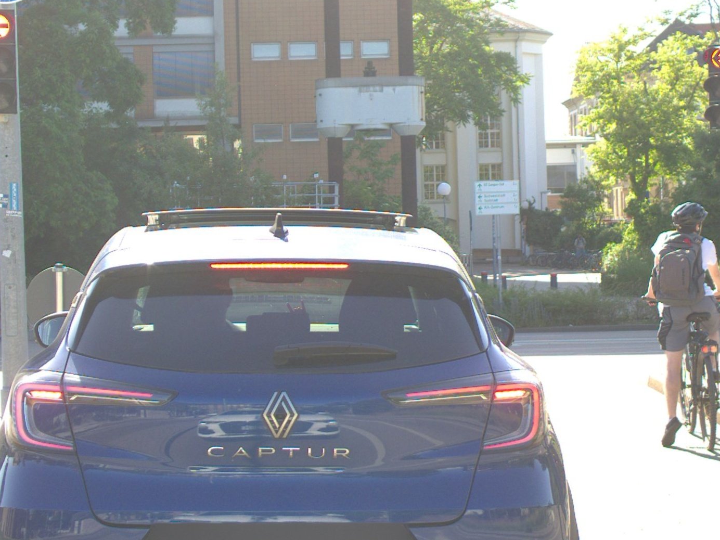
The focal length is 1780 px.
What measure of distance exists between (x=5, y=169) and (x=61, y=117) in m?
10.8

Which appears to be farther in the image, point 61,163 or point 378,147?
point 378,147

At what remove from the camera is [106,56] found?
5461 centimetres

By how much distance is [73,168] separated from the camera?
52.6m

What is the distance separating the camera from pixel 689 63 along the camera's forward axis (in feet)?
260

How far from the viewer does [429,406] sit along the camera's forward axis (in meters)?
4.99

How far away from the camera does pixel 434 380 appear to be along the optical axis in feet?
16.6

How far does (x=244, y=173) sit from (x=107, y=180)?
13.3 m

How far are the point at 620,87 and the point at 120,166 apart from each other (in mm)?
26743

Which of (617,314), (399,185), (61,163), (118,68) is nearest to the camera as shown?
(617,314)

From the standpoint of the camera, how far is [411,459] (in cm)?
490

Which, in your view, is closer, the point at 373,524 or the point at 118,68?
the point at 373,524

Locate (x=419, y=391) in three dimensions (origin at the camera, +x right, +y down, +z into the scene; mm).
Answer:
(164, 338, 4968)

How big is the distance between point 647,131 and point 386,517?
72.1 m

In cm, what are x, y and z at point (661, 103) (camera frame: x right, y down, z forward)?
(1281, -702, 7575)

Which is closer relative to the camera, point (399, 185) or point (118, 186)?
point (118, 186)

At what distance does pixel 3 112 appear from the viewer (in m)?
52.7

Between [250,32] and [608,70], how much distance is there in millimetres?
16019

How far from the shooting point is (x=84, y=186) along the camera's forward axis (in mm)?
53498

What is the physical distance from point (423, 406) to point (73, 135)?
48574 mm

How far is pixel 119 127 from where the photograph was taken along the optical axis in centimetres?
6401

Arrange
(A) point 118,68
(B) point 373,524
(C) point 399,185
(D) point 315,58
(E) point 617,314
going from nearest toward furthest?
1. (B) point 373,524
2. (E) point 617,314
3. (A) point 118,68
4. (C) point 399,185
5. (D) point 315,58

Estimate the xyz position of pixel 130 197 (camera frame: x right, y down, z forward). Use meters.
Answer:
(-6.93, -2.17, 53.76)
